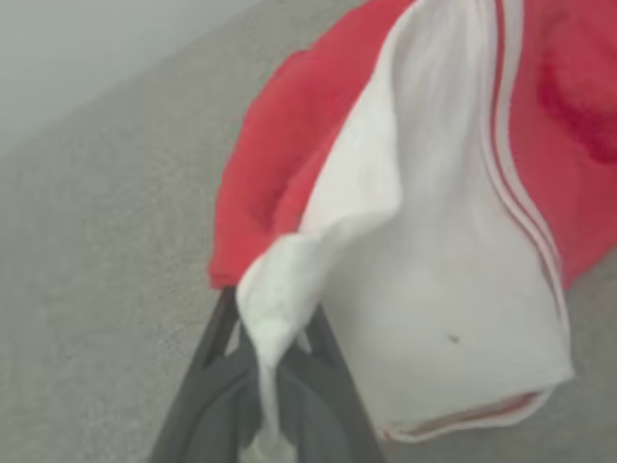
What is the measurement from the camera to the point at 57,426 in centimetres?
20.8

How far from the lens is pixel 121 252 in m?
0.255

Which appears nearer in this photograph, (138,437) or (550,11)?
(550,11)

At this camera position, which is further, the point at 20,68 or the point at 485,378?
the point at 20,68

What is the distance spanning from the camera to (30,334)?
9.58 inches

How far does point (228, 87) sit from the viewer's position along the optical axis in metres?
0.313

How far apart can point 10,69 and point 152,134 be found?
25.0 centimetres

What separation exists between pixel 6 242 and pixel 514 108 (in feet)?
0.900

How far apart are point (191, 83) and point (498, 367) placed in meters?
0.265

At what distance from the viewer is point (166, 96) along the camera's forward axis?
33.2 centimetres

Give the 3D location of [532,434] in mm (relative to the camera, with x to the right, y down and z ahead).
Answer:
(66, 60, 157)

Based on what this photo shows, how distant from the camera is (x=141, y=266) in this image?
245mm

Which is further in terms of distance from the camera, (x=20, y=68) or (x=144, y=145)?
(x=20, y=68)

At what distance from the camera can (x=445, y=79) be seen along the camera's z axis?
12.7 centimetres

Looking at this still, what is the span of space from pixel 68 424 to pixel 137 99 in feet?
0.701

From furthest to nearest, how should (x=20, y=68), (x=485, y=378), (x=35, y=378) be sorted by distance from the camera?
1. (x=20, y=68)
2. (x=35, y=378)
3. (x=485, y=378)

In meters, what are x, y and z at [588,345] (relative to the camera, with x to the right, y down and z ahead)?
(0.087, 0.036, 0.166)

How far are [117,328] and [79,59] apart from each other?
34.8 centimetres

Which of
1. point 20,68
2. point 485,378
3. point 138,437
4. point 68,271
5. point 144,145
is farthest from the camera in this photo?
point 20,68

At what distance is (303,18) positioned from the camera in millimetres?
334

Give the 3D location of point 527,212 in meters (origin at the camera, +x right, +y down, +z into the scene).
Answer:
(0.060, -0.005, 0.148)

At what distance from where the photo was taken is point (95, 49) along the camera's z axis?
482 mm

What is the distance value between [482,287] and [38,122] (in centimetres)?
49.7
